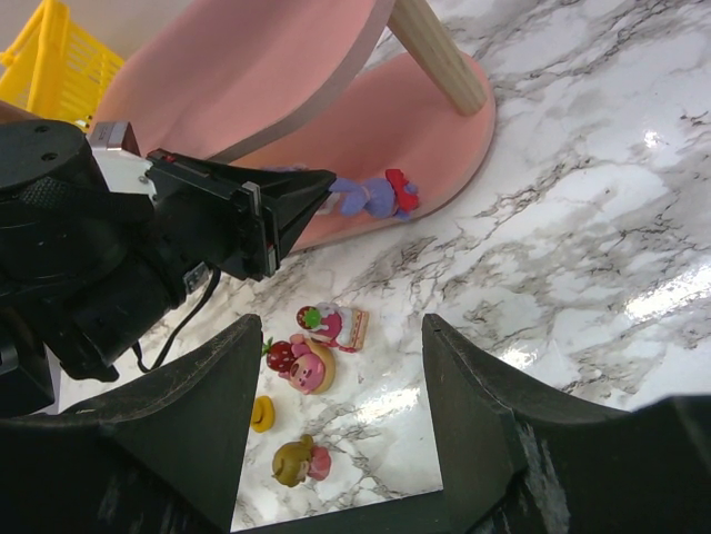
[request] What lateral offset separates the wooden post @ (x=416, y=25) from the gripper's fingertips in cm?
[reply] 4.6 centimetres right
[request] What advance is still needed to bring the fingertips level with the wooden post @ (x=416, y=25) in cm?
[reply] Approximately 23.0 centimetres
